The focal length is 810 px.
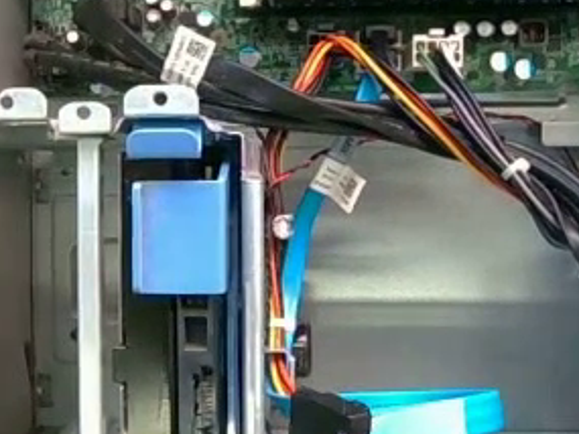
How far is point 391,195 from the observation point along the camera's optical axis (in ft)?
1.117

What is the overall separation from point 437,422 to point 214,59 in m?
0.130

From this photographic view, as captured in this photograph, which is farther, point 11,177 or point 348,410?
point 11,177

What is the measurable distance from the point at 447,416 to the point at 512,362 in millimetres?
176

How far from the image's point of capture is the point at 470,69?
1.044 feet

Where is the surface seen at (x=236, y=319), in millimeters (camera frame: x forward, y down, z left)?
(195, 25, 13)

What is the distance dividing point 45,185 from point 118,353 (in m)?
0.166

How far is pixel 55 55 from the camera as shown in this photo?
277mm

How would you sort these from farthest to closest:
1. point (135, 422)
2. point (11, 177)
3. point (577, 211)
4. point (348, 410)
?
point (11, 177) → point (577, 211) → point (135, 422) → point (348, 410)

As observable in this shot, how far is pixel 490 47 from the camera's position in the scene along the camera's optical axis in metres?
0.317

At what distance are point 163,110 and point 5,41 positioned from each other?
13.8cm

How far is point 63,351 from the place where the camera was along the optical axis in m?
0.340

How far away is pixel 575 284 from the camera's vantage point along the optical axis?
343 millimetres

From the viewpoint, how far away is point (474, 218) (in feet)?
1.119

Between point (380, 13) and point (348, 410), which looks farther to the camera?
point (380, 13)

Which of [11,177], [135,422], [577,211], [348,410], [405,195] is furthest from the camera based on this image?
[405,195]

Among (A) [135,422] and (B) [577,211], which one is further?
(B) [577,211]

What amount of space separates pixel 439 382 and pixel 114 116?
21.2 cm

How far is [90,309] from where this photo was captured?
18.7 centimetres

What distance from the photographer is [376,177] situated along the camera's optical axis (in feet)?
1.115

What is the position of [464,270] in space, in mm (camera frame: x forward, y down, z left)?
(342, 22, -73)

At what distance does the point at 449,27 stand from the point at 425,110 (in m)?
0.061

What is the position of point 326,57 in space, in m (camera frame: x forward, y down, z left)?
(0.288, -0.057, -0.013)
